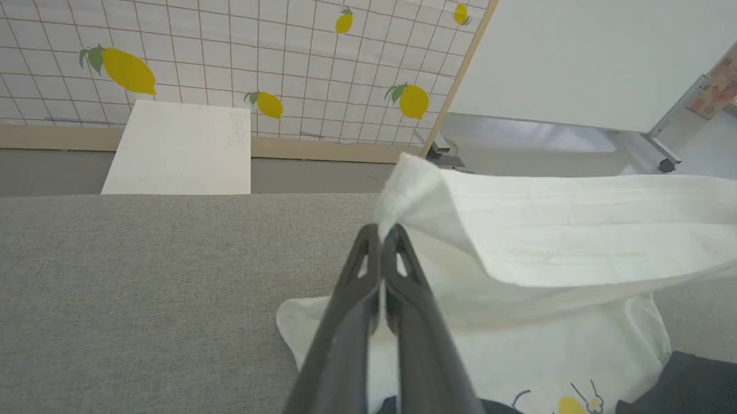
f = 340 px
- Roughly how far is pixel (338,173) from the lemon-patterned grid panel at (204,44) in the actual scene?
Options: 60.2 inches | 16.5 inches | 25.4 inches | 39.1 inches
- 16.5 inches
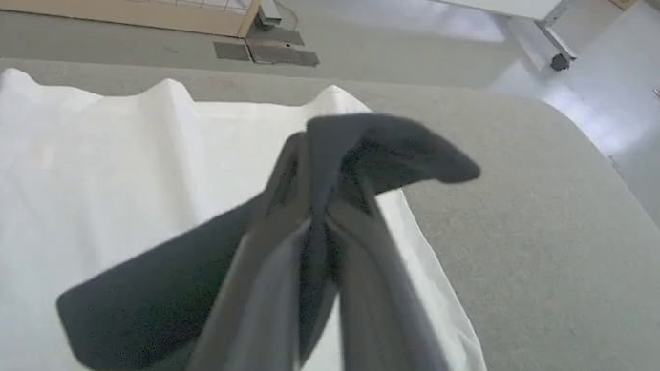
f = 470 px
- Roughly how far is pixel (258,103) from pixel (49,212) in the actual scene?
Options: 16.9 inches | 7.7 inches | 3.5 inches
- 7.7 inches
